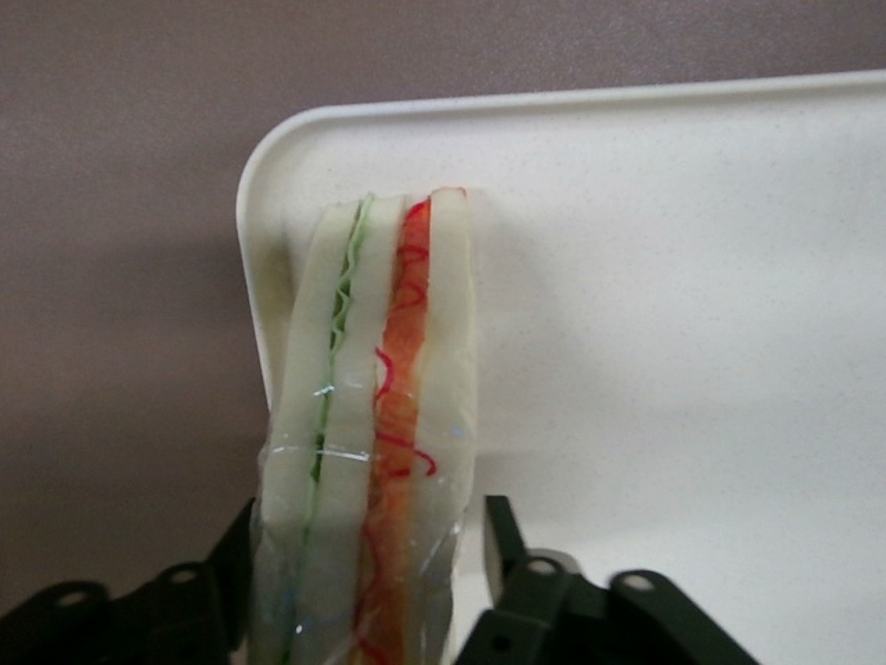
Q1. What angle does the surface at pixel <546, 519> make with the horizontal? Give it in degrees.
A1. 0

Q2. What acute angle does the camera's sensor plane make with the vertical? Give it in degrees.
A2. 72

